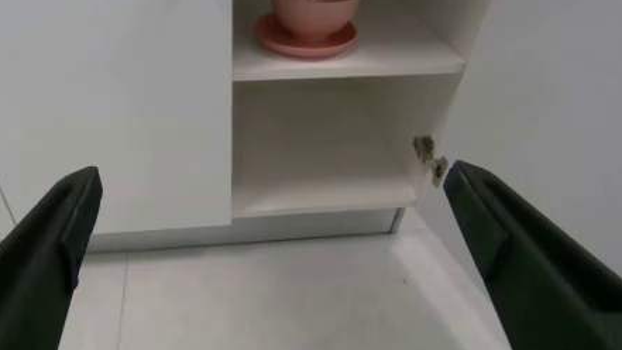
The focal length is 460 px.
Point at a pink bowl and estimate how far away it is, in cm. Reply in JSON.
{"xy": [322, 16], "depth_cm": 71.7}
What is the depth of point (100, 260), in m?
0.940
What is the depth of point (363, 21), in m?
0.840
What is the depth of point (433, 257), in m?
0.961
